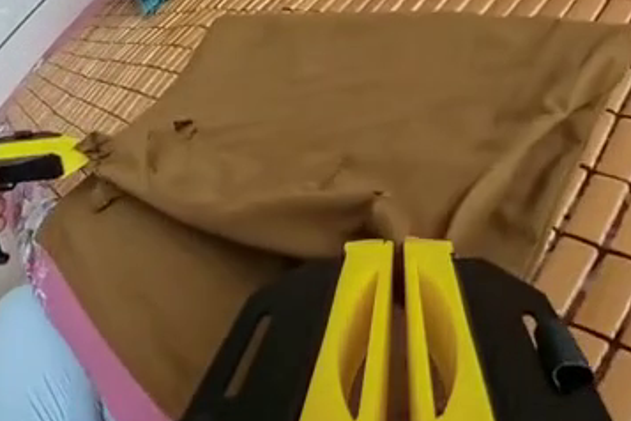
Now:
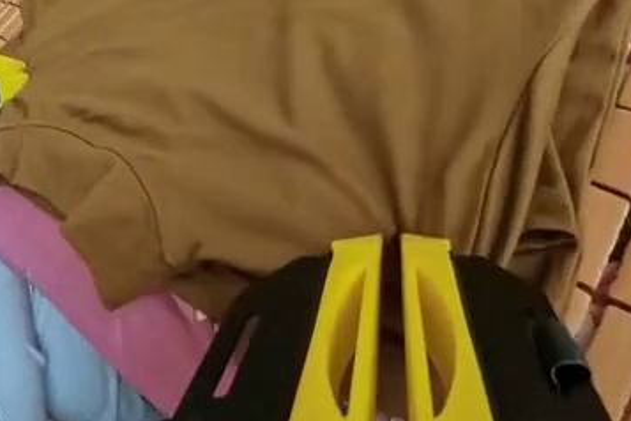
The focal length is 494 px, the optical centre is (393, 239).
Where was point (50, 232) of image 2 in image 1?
[107, 356]
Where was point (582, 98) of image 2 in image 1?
hidden
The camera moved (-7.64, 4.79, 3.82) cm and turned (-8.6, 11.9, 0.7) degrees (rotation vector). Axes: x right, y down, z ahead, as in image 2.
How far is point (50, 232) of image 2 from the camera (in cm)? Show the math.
In image 1: (107, 356)
Lens distortion: too large to triangulate
Estimated depth ~ 24.9 cm
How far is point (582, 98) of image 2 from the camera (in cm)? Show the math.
In image 1: hidden, so can't triangulate
Estimated depth ~ 18.0 cm
